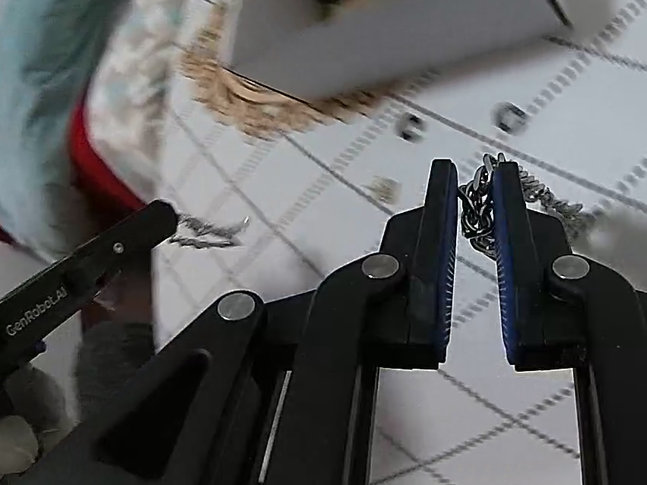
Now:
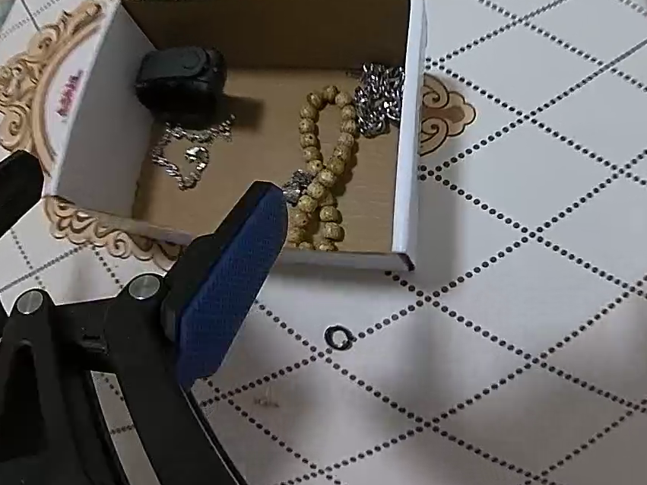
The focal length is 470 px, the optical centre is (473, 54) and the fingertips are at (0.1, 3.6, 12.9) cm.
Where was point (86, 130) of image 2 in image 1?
[253, 9]
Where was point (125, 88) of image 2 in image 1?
out of view
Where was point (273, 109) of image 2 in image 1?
out of view
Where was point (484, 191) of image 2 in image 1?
out of view
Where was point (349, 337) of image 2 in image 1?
[519, 115]
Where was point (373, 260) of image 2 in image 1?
[513, 8]
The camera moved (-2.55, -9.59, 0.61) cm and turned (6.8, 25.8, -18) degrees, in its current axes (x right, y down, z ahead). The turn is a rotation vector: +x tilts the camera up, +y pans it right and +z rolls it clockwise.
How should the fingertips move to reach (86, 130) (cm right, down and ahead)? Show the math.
Same point in image 1: (253, 9)
Lens distortion: too large to triangulate
Estimated depth ≈ 18.0 cm
Right of the camera ≈ -20.2 cm
Down from the camera ≈ 4.0 cm
Offset = (right, down, depth) - fingertips = (-20.2, 4.0, 18.0) - (0.1, 3.6, 12.9) = (-20.3, 0.4, 5.1) cm
Would closing now pinch that exact spot? no
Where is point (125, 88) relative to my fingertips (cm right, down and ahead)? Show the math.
Same point in image 1: out of view, so can't triangulate
Estimated depth ≈ 21.8 cm
Right of the camera ≈ -20.3 cm
Down from the camera ≈ 2.0 cm
Offset = (right, down, depth) - fingertips = (-20.3, 2.0, 21.8) - (0.1, 3.6, 12.9) = (-20.4, -1.6, 8.9) cm
Would closing now pinch that exact spot? no
